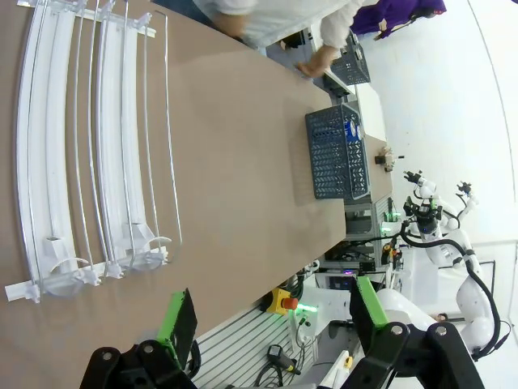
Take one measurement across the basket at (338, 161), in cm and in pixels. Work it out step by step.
Physical span ~ 28.3 cm
Edges: (331, 107), (342, 197)
Span in the image = sqrt((342 - 331)**2 + (197 - 107)**2) = 91 px
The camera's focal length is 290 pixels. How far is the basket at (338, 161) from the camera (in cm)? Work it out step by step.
Depth = focal length * physical span / span in the image = 290 * 28.3 / 91 = 90.2 cm
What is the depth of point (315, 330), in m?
1.03
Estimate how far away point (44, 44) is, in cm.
25.2
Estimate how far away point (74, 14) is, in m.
0.28
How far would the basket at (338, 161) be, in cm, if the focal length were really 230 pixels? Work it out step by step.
Depth = focal length * physical span / span in the image = 230 * 28.3 / 91 = 71.5 cm
